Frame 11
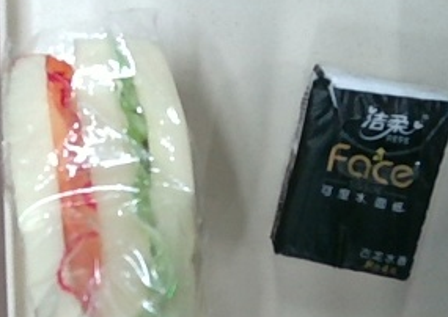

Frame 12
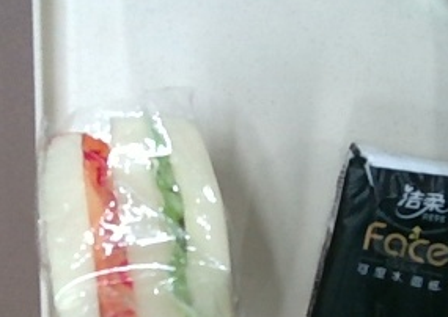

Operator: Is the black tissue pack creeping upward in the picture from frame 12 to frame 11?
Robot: Yes
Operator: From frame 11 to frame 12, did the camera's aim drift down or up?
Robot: Up
